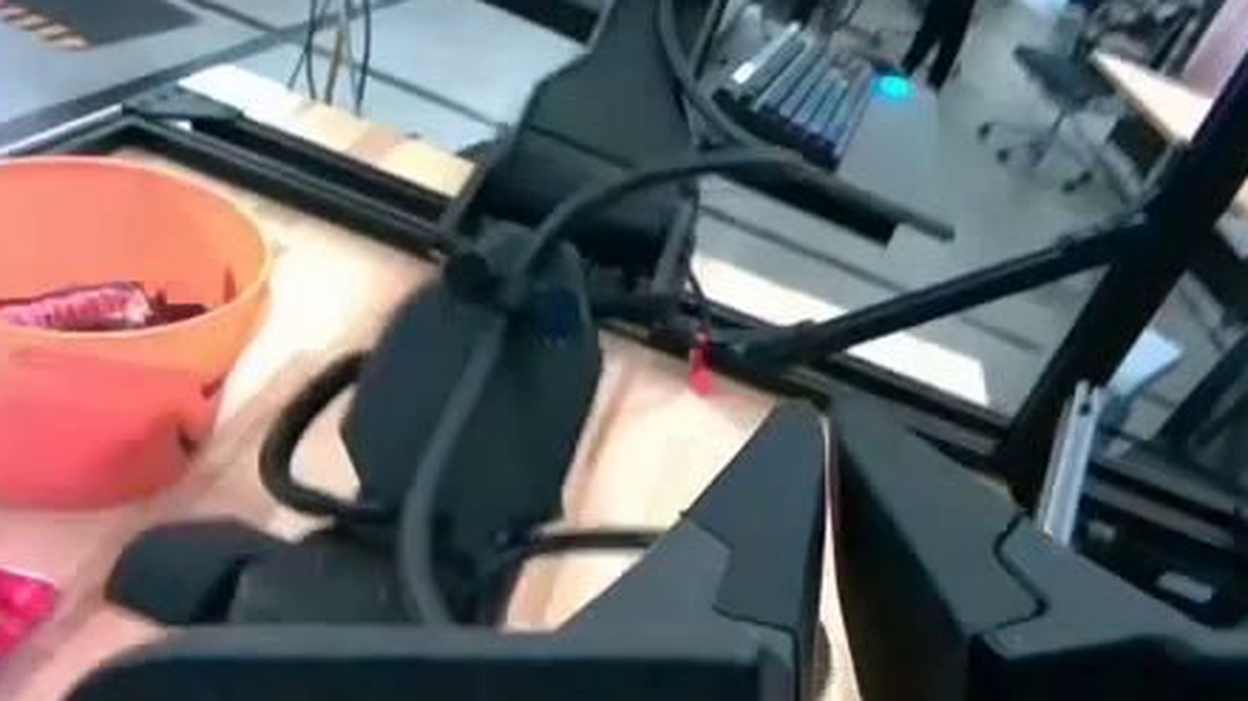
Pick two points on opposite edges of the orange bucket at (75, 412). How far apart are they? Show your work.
Physical size: about 17.1 cm
Edge pixels: (42, 160), (152, 492)
Size in the image = sqrt((152 - 42)^2 + (492 - 160)^2) = 350 px
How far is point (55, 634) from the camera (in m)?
0.373
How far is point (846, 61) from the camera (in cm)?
138.1
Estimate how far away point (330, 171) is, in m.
0.737
